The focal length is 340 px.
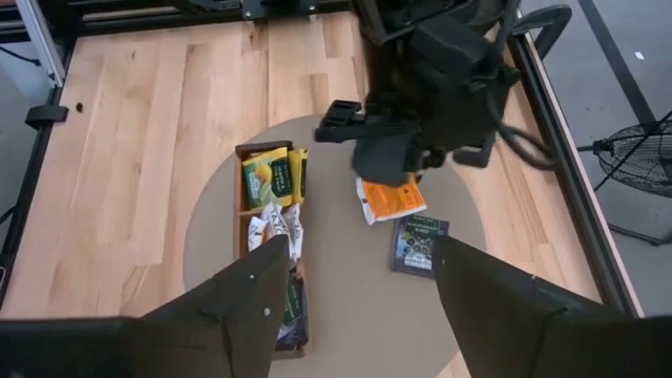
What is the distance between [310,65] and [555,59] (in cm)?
155.0

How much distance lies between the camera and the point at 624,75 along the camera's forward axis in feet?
4.982

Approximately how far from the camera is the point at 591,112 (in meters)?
1.449

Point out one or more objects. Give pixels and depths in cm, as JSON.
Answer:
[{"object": "desk", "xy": [158, 116], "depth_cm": 51.7}]

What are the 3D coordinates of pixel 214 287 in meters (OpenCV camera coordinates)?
(-0.024, 0.020, 0.069)

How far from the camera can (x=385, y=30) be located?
0.231 m

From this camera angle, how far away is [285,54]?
555 mm

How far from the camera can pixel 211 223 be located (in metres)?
0.446

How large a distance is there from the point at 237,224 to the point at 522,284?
0.343 m

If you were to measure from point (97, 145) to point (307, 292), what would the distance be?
384 mm

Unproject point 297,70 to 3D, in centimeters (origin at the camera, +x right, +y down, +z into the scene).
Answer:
(-5.6, -19.1, 54.0)

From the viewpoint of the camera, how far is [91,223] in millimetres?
454

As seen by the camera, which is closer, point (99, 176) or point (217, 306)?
point (217, 306)

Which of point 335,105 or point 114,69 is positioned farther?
point 114,69

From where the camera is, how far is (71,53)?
57.6 centimetres

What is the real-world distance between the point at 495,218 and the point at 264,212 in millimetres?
290

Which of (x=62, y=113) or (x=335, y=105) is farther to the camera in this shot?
(x=62, y=113)

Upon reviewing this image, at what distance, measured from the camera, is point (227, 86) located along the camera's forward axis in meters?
0.534
